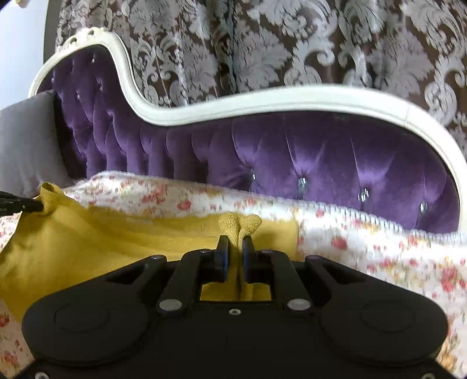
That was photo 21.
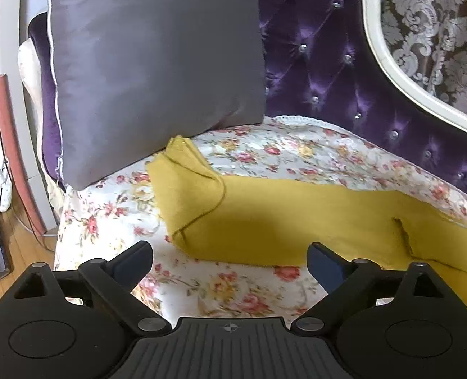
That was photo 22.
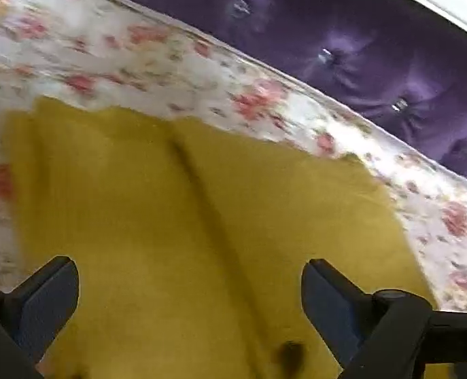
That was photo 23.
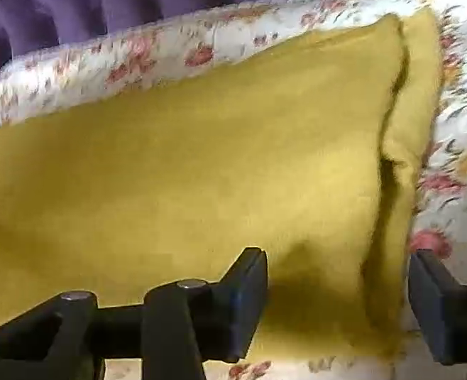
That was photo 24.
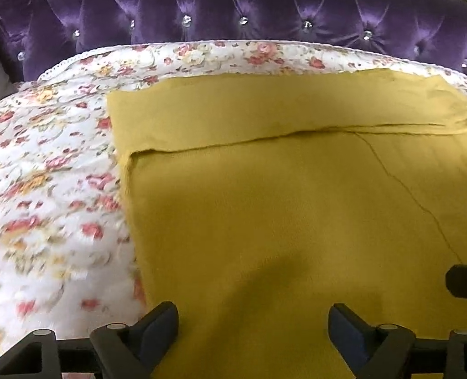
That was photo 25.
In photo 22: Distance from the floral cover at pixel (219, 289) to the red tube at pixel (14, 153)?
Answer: approximately 21.3 inches
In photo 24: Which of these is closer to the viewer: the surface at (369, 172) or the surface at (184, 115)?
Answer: the surface at (369, 172)
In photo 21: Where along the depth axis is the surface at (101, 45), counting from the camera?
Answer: approximately 19.9 inches
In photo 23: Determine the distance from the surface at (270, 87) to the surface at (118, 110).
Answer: approximately 6.3 inches
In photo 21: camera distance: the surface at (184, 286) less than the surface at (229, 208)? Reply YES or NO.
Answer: YES
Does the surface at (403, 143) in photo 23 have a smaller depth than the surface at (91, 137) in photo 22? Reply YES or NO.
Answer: NO
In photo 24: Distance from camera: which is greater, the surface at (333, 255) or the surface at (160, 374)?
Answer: the surface at (333, 255)
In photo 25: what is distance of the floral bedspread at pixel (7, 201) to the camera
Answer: approximately 8.6 inches
